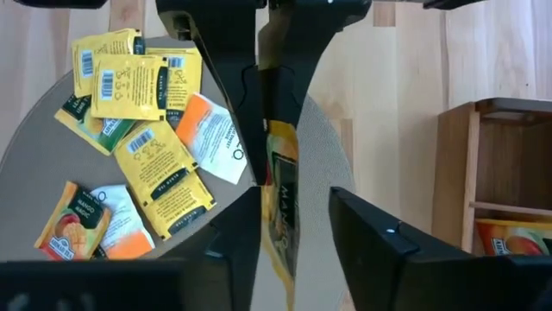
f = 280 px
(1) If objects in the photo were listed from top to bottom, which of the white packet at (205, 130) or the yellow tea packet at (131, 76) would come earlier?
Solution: The yellow tea packet
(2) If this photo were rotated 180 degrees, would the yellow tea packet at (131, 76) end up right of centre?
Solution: Yes
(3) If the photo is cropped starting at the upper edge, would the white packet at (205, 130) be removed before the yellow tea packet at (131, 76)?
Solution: No
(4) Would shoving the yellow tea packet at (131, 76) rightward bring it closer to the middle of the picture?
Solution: Yes
